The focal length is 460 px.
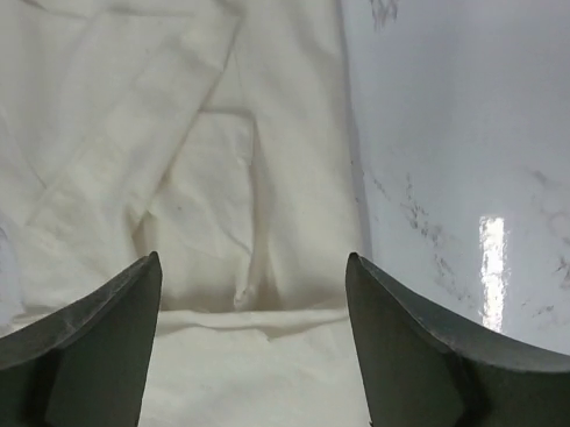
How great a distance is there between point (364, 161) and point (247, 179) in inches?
2.62

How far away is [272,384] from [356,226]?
11.4cm

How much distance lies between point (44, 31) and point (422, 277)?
280 mm

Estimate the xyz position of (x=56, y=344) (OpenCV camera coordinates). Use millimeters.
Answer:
(-40, 23, 77)

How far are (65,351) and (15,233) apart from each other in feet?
1.00

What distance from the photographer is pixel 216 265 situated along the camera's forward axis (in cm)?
28.0

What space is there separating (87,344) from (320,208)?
0.18 m

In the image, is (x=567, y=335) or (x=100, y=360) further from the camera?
(x=567, y=335)

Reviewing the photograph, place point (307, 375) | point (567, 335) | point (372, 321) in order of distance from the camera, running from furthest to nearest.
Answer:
point (307, 375), point (567, 335), point (372, 321)

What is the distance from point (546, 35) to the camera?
205 millimetres

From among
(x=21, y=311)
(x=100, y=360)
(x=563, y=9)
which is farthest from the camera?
(x=21, y=311)

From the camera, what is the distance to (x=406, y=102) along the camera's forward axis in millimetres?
229

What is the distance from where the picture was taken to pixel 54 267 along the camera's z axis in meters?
0.32

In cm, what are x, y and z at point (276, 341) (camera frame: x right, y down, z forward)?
(-0.5, 7.0, 25.1)

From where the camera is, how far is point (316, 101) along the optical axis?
0.24 meters

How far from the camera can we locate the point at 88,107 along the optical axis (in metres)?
0.29

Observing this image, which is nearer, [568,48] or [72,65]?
[568,48]

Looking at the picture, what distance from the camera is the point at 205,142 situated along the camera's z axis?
0.875 ft

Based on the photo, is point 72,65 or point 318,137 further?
point 72,65

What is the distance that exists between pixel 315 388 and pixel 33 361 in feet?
0.76

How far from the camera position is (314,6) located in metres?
0.23

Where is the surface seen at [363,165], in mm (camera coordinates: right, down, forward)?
(41, -25, 242)

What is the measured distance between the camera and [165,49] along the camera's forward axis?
10.33 inches
